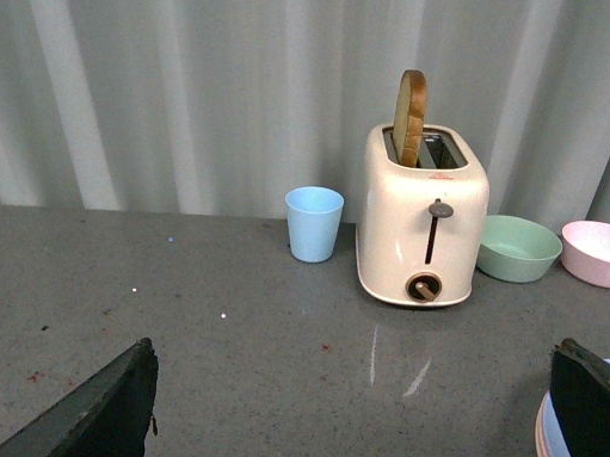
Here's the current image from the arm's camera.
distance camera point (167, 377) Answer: 45.8 cm
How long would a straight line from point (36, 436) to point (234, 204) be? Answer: 71.6 cm
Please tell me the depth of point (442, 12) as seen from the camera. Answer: 62.7 cm
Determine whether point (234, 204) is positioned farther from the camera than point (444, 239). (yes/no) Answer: yes
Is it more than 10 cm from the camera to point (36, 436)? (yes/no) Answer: no
